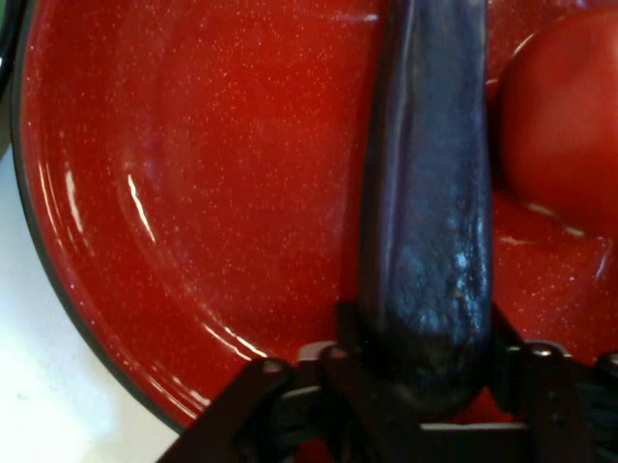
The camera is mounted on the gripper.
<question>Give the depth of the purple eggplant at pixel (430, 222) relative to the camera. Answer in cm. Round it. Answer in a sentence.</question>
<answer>The distance from the camera to the purple eggplant at pixel (430, 222) is 17 centimetres.</answer>
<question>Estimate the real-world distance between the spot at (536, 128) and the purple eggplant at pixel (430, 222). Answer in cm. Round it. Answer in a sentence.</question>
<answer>Measured point to point, the spot at (536, 128) and the purple eggplant at pixel (430, 222) are 4 centimetres apart.</answer>
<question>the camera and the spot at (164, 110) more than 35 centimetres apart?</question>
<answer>Nope</answer>
